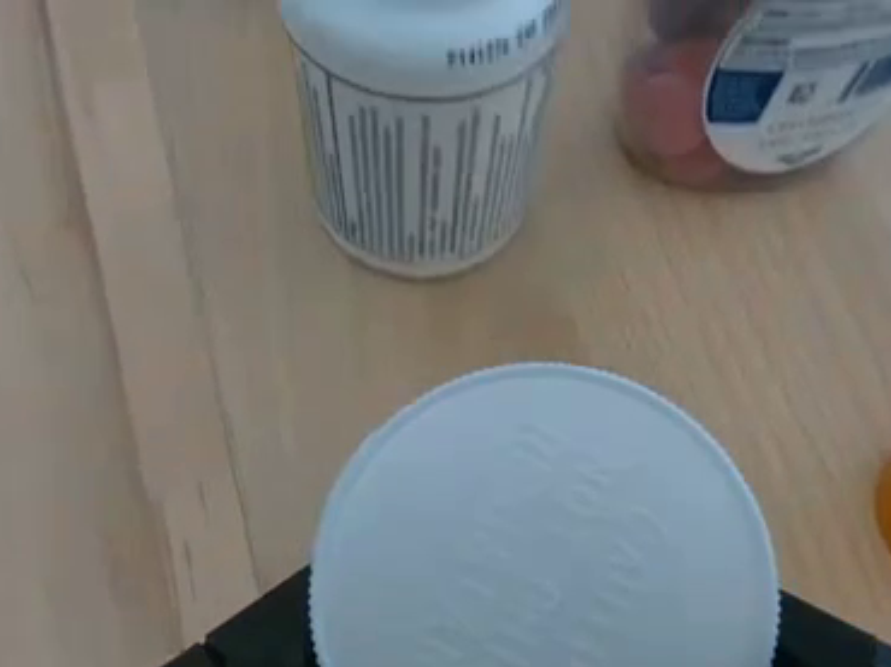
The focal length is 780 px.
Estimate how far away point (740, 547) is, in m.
0.077
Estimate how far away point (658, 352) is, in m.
0.176
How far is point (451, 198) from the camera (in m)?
0.152
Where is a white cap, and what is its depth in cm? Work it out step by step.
Location: (543, 581)
Endpoints: (311, 601), (776, 601)
Size in pixels = 776 - 311 = 465 px
Real size: about 4.5 cm
Distance = focal length * real size / size in pixels = 780 * 4.5 / 465 = 7.5 cm
